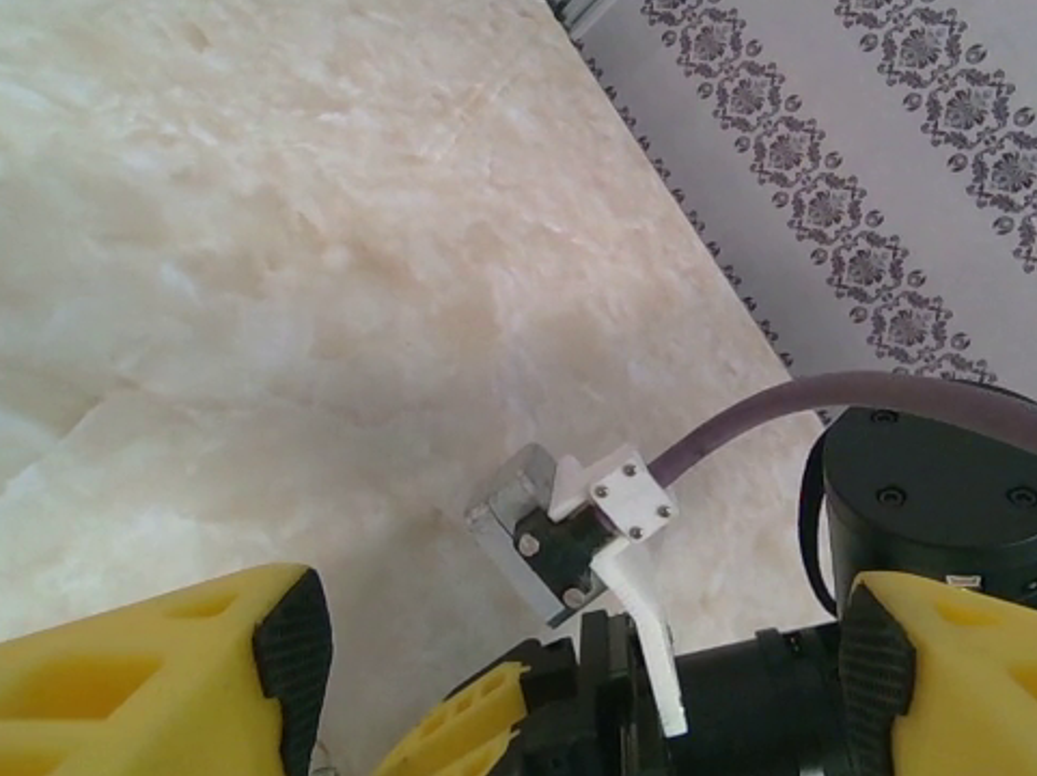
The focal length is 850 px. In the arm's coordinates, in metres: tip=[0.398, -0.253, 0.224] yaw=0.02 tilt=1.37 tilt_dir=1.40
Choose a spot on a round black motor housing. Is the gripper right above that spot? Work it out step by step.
Round black motor housing: at (960, 520)
Spot straight below the gripper: below the picture
Gap right in the picture ≈ 0.107 m
Gap up in the picture ≈ 0.058 m
Picture right, in the arm's axes = (cos(yaw), sin(yaw)) = (cos(0.02), sin(0.02)) = (1.000, 0.020)
Picture up, in the arm's axes = (-sin(yaw), cos(yaw)) = (-0.020, 1.000)
Move = gap right · picture right + gap up · picture up = 0.107 · (1.000, 0.020) + 0.058 · (-0.020, 1.000) = (0.106, 0.060) m
New position = tip + move = (0.398, -0.253) + (0.106, 0.060) = (0.504, -0.193) m
Length of the move = √(0.106² + 0.060²) = 0.122 m
Lined up (within 0.02 m)? 0.122 ≥ 0.02, so no
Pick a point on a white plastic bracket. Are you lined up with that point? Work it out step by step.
White plastic bracket: at (626, 499)
Spot straight below the gripper: below the picture
Gap right in the picture ≈ 0.069 m
Gap up in the picture ≈ 0.080 m
Picture right, in the arm's axes = (cos(yaw), sin(yaw)) = (cos(0.02), sin(0.02)) = (1.000, 0.020)
Picture up, in the arm's axes = (-sin(yaw), cos(yaw)) = (-0.020, 1.000)
Move = gap right · picture right + gap up · picture up = 0.069 · (1.000, 0.020) + 0.080 · (-0.020, 1.000) = (0.067, 0.081) m
New position = tip + move = (0.398, -0.253) + (0.067, 0.081) = (0.465, -0.172) m
Length of the move = √(0.067² + 0.081²) = 0.105 m
Lined up (within 0.02 m)? 0.105 ≥ 0.02, so no
